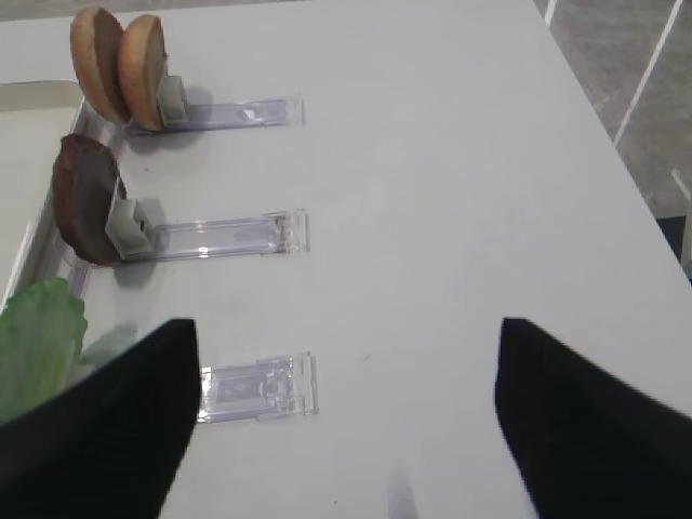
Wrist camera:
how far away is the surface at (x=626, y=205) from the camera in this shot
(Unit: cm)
42.1 cm.

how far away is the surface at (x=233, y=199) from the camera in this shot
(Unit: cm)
44.0 cm.

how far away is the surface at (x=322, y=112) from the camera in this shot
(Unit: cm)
50.4 cm.

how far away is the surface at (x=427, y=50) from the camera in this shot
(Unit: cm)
56.1 cm.

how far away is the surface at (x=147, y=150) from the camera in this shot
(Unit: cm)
47.9 cm.

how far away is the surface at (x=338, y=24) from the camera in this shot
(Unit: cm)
59.8 cm.

